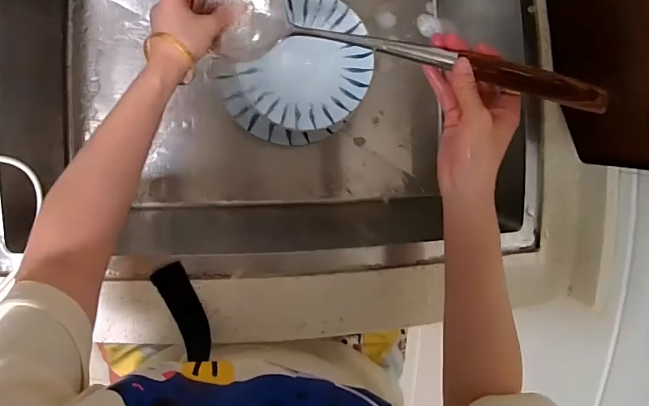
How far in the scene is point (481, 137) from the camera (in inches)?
14.42

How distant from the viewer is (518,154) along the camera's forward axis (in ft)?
1.70

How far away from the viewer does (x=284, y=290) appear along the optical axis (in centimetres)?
46.6

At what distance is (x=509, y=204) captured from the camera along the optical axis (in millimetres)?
524

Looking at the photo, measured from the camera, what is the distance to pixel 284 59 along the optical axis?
1.958ft

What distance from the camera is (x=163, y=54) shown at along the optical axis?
1.295 ft

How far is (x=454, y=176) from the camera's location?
0.39m

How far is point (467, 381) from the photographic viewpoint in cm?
40.4
